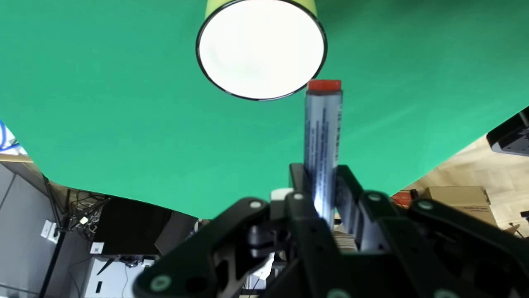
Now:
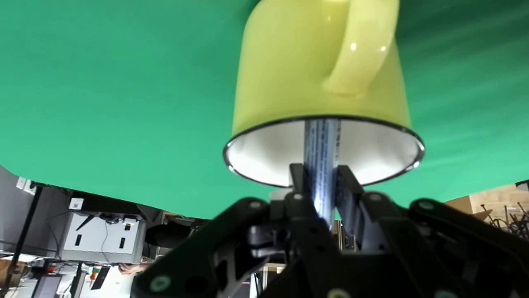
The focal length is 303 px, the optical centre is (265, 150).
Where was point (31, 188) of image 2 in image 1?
[55, 236]
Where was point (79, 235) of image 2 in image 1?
[100, 281]
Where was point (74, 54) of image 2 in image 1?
[98, 32]
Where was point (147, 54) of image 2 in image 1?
[148, 25]
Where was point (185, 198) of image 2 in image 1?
[193, 192]
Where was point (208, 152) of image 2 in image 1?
[204, 126]
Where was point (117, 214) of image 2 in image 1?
[136, 256]
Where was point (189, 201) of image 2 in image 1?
[197, 195]
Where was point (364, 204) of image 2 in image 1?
on the gripper
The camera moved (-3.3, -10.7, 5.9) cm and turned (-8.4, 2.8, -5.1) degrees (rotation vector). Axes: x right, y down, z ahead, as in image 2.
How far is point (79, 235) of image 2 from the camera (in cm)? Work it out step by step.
Match in image 1: (100, 281)
Lens distortion: small
Without the rotation = (100, 281) rotated by (8.4, -2.8, 5.1) degrees = (80, 219)
Shift in y = 219 - 235 = -16 px
Pixels from centre = 219 - 150 = 69 px
Depth = (focal length · move down - pixels from centre · move ahead) / shift = (303 · (-10.7) - 69 · 5.9) / (-16) = (-3242.1 - 407.1) / (-16) = -3649.2 / (-16) = 228.1 cm
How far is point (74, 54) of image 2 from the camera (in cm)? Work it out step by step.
Match in image 1: (98, 32)
Lens distortion: small
Without the rotation = (98, 32) rotated by (8.4, -2.8, 5.1) degrees = (79, -44)
Shift in y = -44 - 54 = -98 px
Pixels from centre = -44 - 150 = -194 px
Depth = (focal length · move down - pixels from centre · move ahead) / shift = (303 · (-10.7) - (-194) · 5.9) / (-98) = (-3242.1 - (-1144.6)) / (-98) = -2097.5 / (-98) = 21.4 cm
